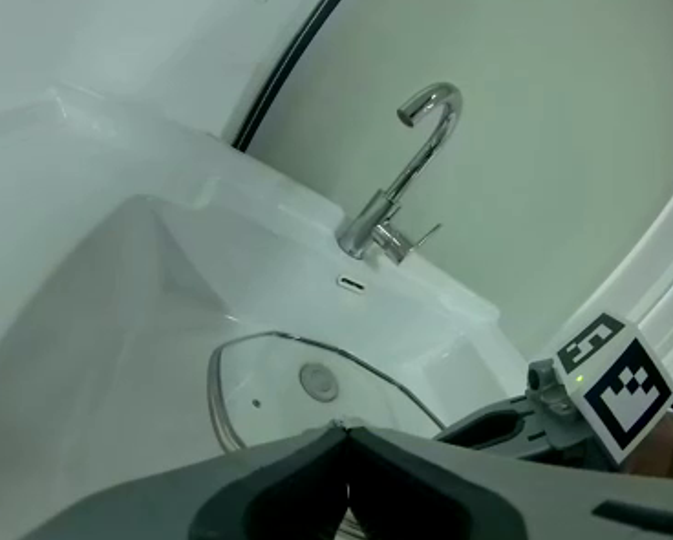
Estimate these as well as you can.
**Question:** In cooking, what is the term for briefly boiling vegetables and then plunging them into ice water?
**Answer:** Blanching

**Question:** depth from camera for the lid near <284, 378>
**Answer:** 348mm

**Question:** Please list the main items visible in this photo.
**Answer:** Sink, faucet, glass lid, gripper

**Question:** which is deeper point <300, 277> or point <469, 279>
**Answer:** point <469, 279>

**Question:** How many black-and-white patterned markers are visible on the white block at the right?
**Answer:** There are two patterned markers visible on the white block.

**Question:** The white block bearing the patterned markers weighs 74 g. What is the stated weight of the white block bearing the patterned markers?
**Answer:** The white block weighs 74 g.

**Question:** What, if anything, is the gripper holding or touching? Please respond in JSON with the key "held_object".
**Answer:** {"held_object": "clear glass lid with a metal rim"}

